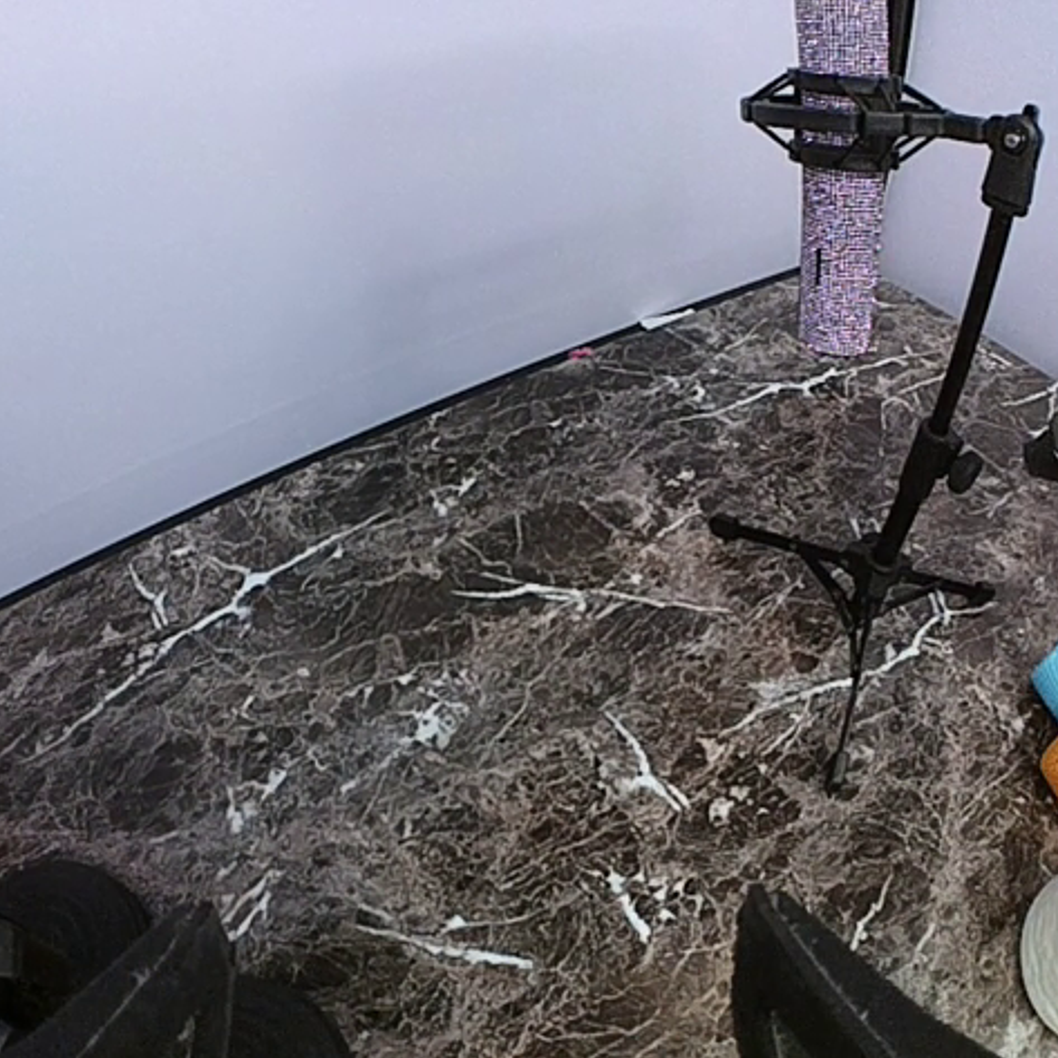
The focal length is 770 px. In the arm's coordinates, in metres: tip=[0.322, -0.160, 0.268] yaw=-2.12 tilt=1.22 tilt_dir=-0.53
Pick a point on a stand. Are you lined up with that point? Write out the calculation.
Stand: pixel (893, 115)
Spot straight below the gripper: below the image
Gap right in the image ≈ 0.176 m
Gap up in the image ≈ 0.270 m
Image right, in the arm's axes = (cos(yaw), sin(yaw)) = (cos(-2.12), sin(-2.12)) = (-0.522, -0.853)
Image up, in the arm's axes = (-sin(yaw), cos(yaw)) = (0.853, -0.522)
Move = gap right × image right + gap up × image up = 0.176 × (-0.522, -0.853) + 0.270 × (0.853, -0.522) = (0.138, -0.291) m
Goal = tip + move = (0.322, -0.160) + (0.138, -0.291) = (0.460, -0.451) m
Length of the move = √(0.138² + (-0.291)²) = 0.322 m
Lined up (within 0.02 m)? 0.322 ≥ 0.02, so no
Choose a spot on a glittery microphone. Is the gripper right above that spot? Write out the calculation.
Glittery microphone: pixel (844, 32)
Spot straight below the gripper: below the image
Gap right in the image ≈ 0.159 m
Gap up in the image ≈ 0.291 m
Image right, in the arm's axes = (cos(yaw), sin(yaw)) = (cos(-2.12), sin(-2.12)) = (-0.522, -0.853)
Image up, in the arm's axes = (-sin(yaw), cos(yaw)) = (0.853, -0.522)
Move = gap right × image right + gap up × image up = 0.159 × (-0.522, -0.853) + 0.291 × (0.853, -0.522) = (0.165, -0.288) m
Goal = tip + move = (0.322, -0.160) + (0.165, -0.288) = (0.487, -0.448) m
Length of the move = √(0.165² + (-0.288)²) = 0.332 m
Lined up (within 0.02 m)? 0.332 ≥ 0.02, so no
